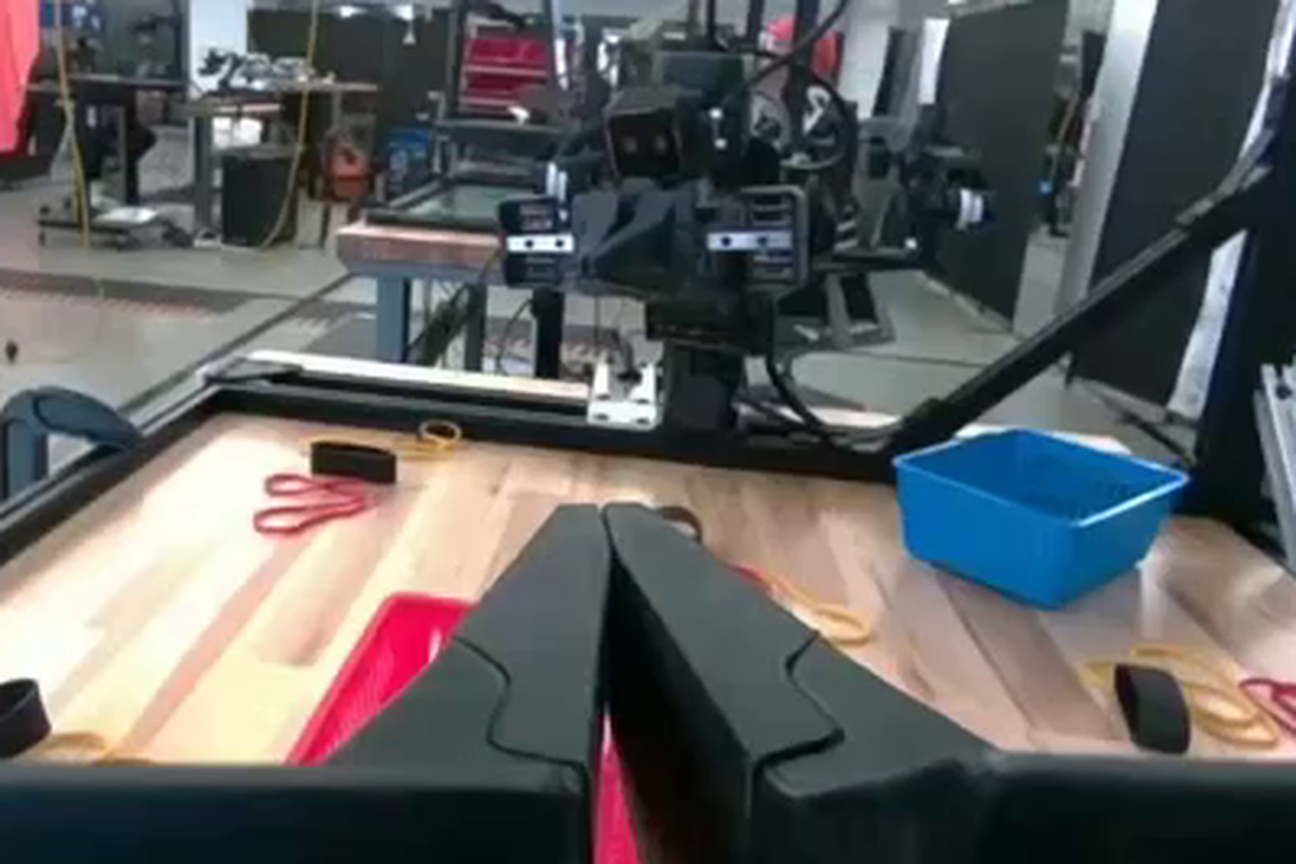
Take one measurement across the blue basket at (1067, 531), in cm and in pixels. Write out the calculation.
Physical span: about 16.0 cm
Edge pixels: (899, 479), (1149, 549)
Span in pixels = sqrt((1149 - 899)^2 + (549 - 479)^2) = 260 px
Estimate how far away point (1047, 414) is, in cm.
360.3
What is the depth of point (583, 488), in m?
0.71
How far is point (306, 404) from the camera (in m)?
0.80
